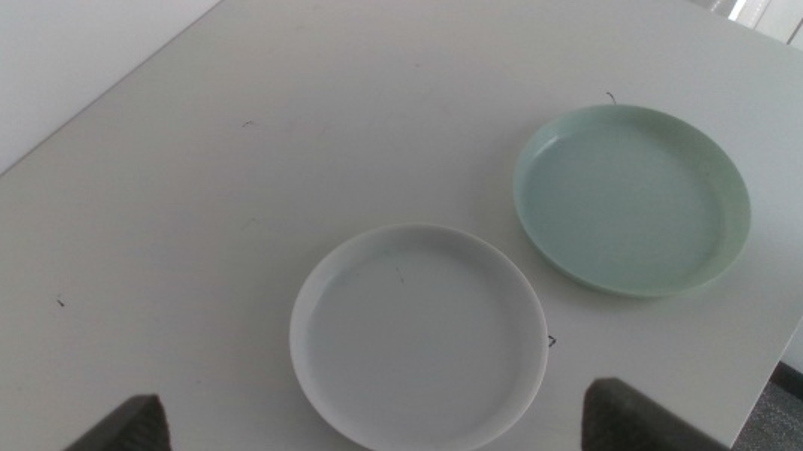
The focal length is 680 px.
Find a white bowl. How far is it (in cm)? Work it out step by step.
Pixel: (420, 341)
Endpoints: (289, 342), (548, 342)
Apparent span = 548 - 289 = 259 px
True span ≈ 18.8 cm
Distance = focal length * true span / apparent span = 680 * 18.8 / 259 = 49.4 cm
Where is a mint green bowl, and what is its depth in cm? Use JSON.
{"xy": [634, 199], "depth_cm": 57.1}
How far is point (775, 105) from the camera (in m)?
0.620
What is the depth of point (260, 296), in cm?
55.2
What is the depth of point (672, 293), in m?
0.515
